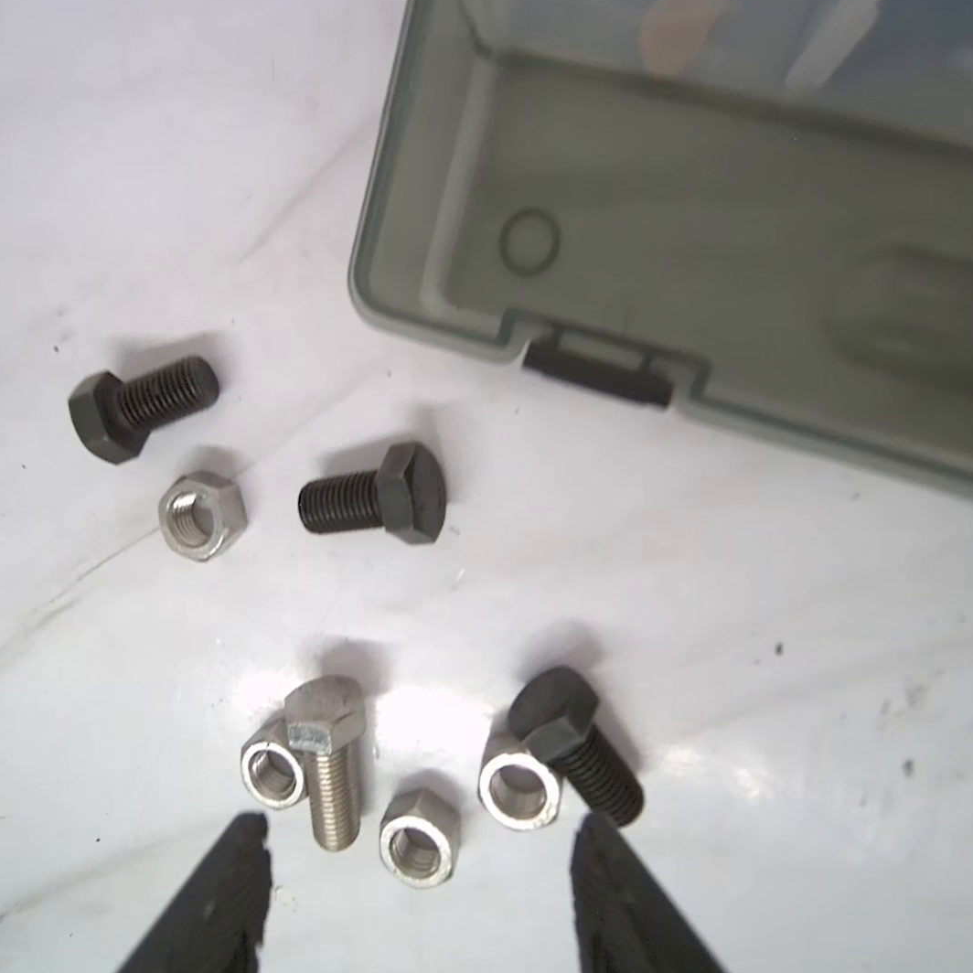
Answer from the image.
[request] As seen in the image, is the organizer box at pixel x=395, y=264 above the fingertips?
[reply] yes
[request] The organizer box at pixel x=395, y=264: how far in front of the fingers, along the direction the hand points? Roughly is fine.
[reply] 9 centimeters
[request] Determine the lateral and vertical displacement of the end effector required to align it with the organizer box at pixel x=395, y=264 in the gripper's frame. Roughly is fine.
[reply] left 1 centimeter, up 7 centimeters
